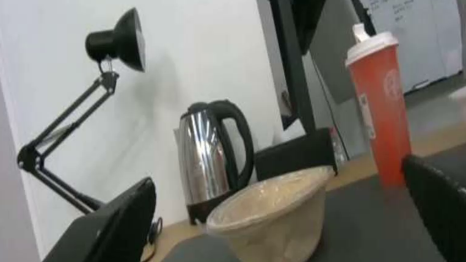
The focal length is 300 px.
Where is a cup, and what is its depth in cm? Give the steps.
Pixel: (371, 62)
Edge pixels: (360, 107), (403, 101)
Apparent span = √((403 − 360)² + (107 − 101)²) = 43 px
Real span ≈ 6.8 cm
Depth = focal length × real span / apparent span = 300 × 6.8 / 43 = 47.4 cm
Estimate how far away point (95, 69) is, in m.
0.933
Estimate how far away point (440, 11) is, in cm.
249.7
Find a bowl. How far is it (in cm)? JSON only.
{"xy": [271, 223], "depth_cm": 29.0}
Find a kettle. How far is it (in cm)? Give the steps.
Pixel: (210, 178)
Edge pixels: (179, 165), (253, 155)
Apparent span = √((253 − 179)² + (165 − 155)²) = 75 px
Real span ≈ 19.5 cm
Depth = focal length × real span / apparent span = 300 × 19.5 / 75 = 78.0 cm
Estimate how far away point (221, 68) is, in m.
0.901
